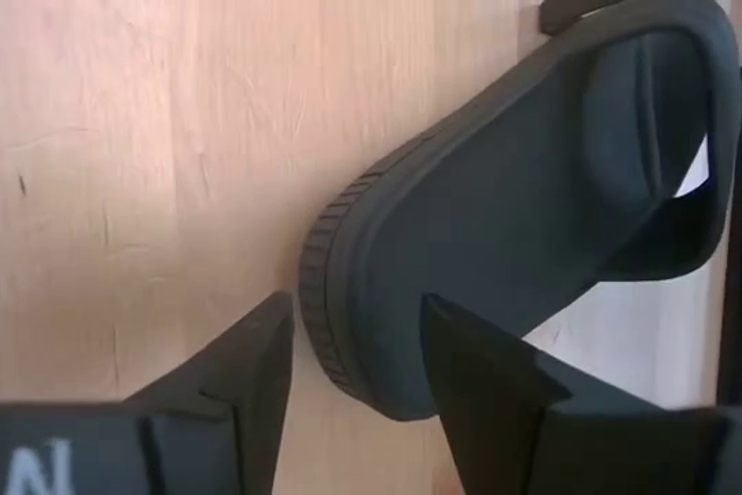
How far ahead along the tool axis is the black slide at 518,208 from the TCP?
4.8 centimeters
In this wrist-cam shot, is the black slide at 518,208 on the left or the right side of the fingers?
right
